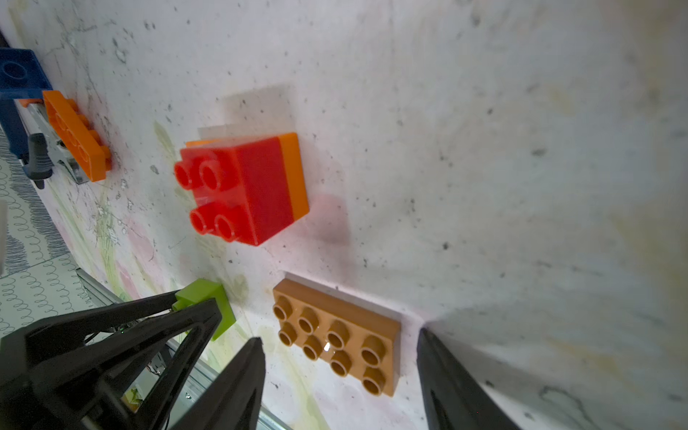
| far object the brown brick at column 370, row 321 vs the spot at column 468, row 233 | The brown brick at column 370, row 321. |
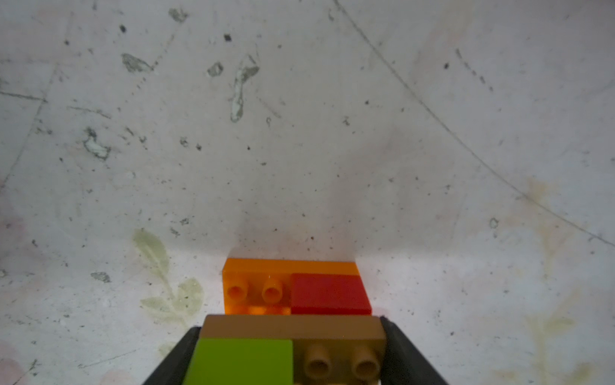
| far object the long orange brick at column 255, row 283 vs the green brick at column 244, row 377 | The long orange brick. |
